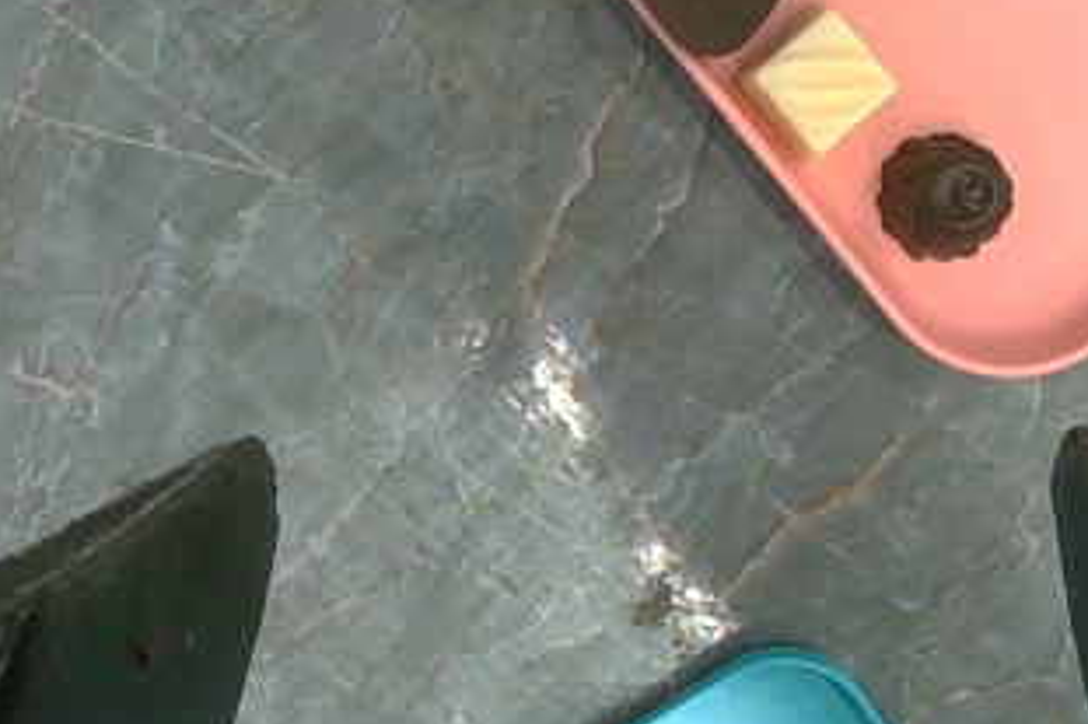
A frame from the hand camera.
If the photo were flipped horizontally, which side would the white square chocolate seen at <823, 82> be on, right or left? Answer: Left.
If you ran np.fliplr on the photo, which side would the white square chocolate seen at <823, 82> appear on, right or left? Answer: Left.
